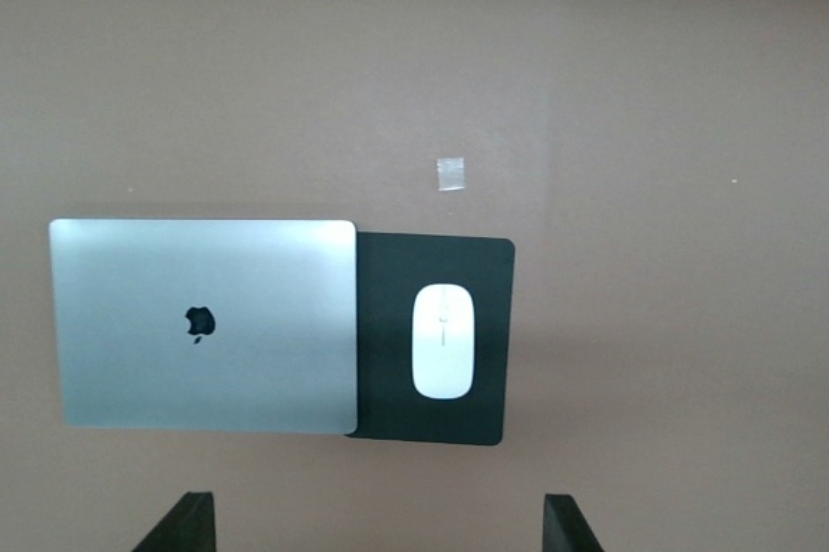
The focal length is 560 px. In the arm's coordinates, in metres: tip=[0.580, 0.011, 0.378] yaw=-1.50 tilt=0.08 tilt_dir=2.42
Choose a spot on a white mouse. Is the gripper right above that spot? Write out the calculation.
White mouse: pixel (444, 308)
Going straight down, the gripper lands at: (427, 304)
Gap right in the picture ≈ 0.016 m
Gap up in the picture ≈ -0.004 m
Picture right, in the arm's axes = (cos(yaw), sin(yaw)) = (cos(-1.50), sin(-1.50)) = (0.071, -0.997)
Picture up, in the arm's axes = (-sin(yaw), cos(yaw)) = (0.997, 0.071)
Move = gap right × picture right + gap up × picture up = 0.016 × (0.071, -0.997) + (-0.004) × (0.997, 0.071) = (-0.003, -0.016) m
New position = tip + move = (0.580, 0.011) + (-0.003, -0.016) = (0.577, -0.005) m
Distance to move = √((-0.003)² + (-0.016)²) = 0.016 m
Lined up (within 0.02 m)? 0.016 < 0.02, so yes
